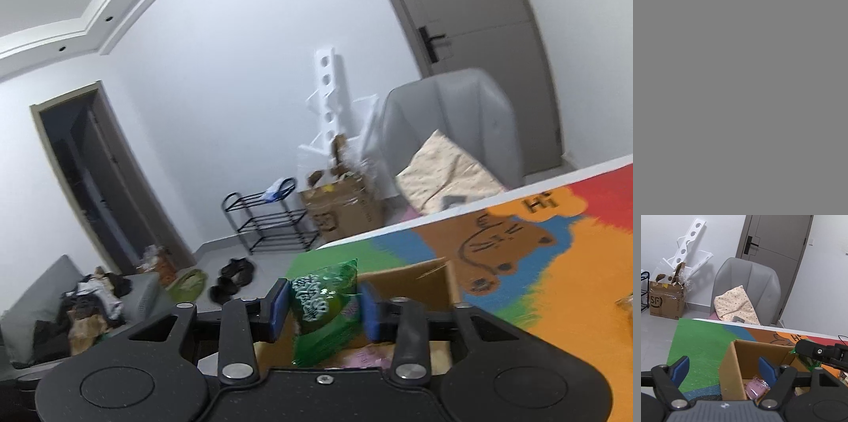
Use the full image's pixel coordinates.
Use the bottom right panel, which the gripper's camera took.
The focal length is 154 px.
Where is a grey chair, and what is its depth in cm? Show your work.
Location: (746, 291)
Edges: (713, 283), (780, 298)
Size in the image = sqrt((780 - 713)^2 + (298 - 283)^2) = 69 px
Physical size: about 46.6 cm
Depth = focal length * physical size / size in the image = 154 * 46.6 / 69 = 104.0 cm
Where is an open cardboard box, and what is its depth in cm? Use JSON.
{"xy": [732, 370], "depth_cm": 22.2}
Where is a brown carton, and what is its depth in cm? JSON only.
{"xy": [666, 303], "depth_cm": 164.1}
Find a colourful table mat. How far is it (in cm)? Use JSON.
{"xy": [701, 349], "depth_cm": 38.0}
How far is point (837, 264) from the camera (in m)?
1.142
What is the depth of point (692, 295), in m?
1.954
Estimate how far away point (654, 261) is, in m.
1.687
